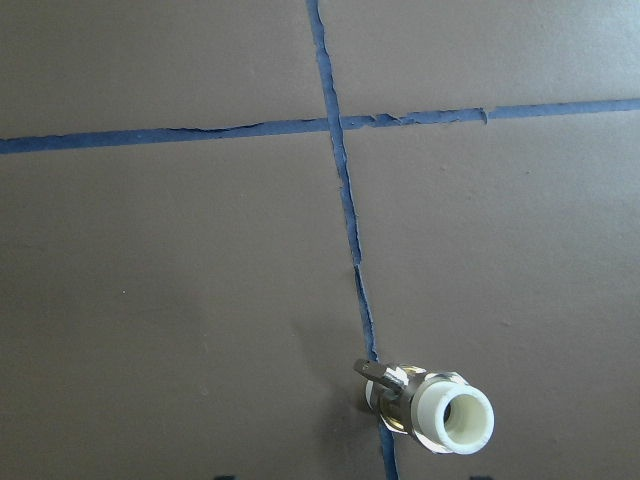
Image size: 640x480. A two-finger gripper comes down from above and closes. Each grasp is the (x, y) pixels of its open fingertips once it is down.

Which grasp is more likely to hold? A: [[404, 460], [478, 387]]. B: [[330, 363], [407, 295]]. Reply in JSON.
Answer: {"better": "A", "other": "misses"}

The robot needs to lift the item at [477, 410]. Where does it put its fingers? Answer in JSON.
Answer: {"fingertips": [[380, 426], [463, 361]]}

